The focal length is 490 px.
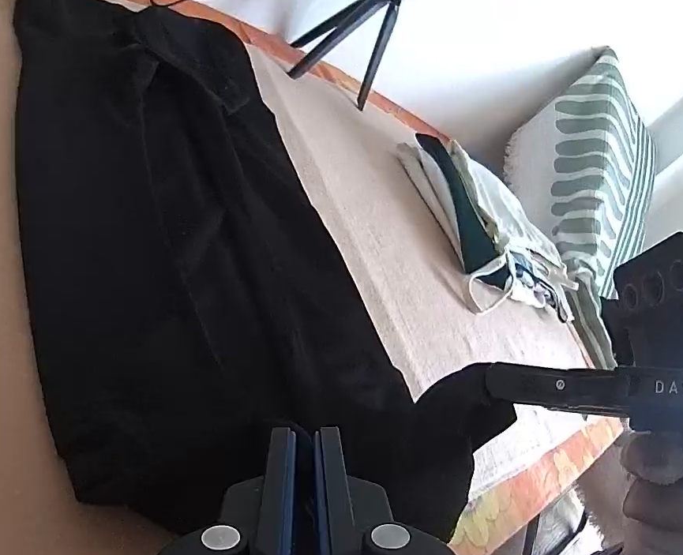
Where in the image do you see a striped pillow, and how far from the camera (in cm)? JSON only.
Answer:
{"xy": [598, 170], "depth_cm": 87.6}

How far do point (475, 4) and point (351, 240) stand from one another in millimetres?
549

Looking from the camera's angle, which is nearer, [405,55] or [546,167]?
[405,55]

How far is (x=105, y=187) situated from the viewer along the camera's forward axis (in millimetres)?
239

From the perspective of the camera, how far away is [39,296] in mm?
178

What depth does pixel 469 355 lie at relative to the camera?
1.362ft

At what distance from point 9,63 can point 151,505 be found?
301 mm

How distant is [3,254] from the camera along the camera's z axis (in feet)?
0.599

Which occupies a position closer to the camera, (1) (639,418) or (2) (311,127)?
(1) (639,418)

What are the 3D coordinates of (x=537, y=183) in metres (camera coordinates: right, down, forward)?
(0.404, -0.198, 0.937)

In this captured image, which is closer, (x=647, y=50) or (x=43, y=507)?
(x=43, y=507)

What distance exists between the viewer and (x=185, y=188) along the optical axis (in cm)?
28.1

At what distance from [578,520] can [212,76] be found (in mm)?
1462

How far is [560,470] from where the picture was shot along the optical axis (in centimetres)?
43.0

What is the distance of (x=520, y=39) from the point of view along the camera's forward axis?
783mm

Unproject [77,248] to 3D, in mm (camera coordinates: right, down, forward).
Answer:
(-123, -16, 205)

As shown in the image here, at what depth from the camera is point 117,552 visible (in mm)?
143

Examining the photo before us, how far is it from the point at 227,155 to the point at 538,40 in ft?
2.479
